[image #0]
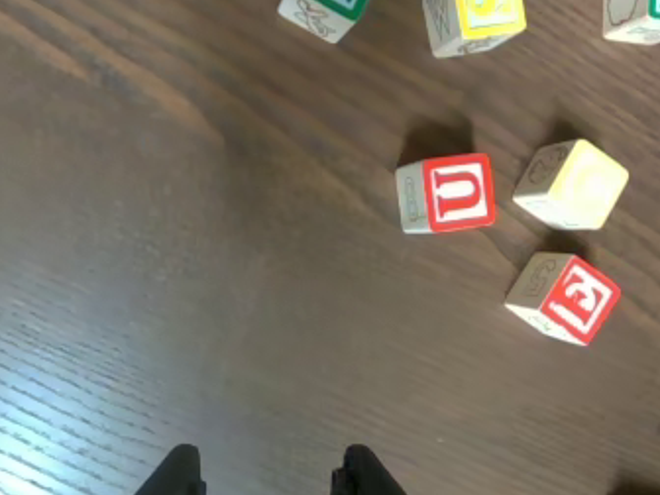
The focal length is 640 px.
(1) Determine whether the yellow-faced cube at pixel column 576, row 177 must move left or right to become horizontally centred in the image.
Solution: Left.
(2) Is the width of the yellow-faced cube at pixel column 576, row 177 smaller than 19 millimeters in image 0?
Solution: No.
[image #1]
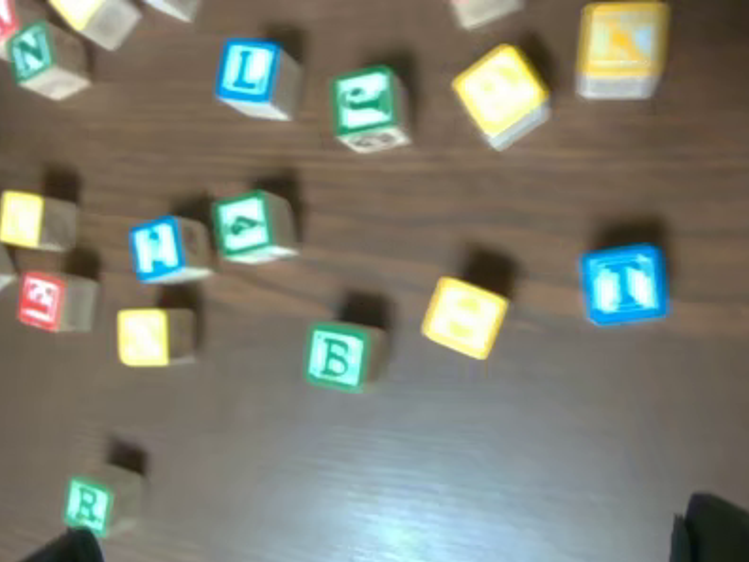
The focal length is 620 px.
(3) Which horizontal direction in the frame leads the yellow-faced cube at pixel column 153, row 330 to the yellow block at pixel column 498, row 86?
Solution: Right.
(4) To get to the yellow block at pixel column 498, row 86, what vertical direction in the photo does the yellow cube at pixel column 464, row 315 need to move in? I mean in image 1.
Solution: Up.
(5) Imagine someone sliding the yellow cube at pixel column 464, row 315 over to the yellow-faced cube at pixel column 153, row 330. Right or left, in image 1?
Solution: Left.
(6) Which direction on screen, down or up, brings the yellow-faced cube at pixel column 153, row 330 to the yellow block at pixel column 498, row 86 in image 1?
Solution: Up.
